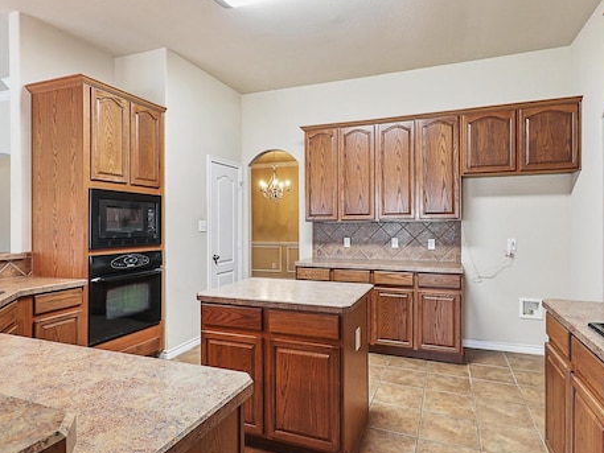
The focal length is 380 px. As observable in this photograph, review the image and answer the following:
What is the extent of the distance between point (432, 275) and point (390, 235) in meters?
0.82

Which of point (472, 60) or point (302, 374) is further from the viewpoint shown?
point (472, 60)

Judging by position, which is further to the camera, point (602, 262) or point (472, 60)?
point (472, 60)

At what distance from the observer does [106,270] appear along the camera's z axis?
3.10 meters

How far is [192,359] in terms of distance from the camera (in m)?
3.73

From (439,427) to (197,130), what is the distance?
3.51 meters

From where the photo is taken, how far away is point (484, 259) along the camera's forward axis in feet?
13.0

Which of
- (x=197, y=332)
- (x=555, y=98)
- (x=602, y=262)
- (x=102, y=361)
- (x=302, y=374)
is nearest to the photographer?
(x=102, y=361)

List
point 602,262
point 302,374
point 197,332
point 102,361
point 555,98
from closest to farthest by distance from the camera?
1. point 102,361
2. point 302,374
3. point 602,262
4. point 555,98
5. point 197,332

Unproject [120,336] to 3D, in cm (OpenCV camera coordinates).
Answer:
(-150, 90, 322)

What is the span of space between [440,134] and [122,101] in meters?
2.91

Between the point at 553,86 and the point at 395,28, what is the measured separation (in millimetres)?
1721

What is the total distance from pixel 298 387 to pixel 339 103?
11.2 ft

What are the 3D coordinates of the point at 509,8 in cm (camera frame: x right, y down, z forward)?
(164, -172, 296)

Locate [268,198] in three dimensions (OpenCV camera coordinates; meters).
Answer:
(-0.67, -0.58, 7.83)

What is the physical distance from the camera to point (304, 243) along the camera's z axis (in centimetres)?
471

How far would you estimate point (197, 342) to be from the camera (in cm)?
417

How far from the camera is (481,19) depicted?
10.3 feet

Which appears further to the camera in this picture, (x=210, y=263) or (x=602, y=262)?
(x=210, y=263)

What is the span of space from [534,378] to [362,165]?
2.46 meters

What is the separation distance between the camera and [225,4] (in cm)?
277

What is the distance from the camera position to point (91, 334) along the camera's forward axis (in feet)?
9.69

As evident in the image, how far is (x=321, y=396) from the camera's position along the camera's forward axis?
2.07 metres
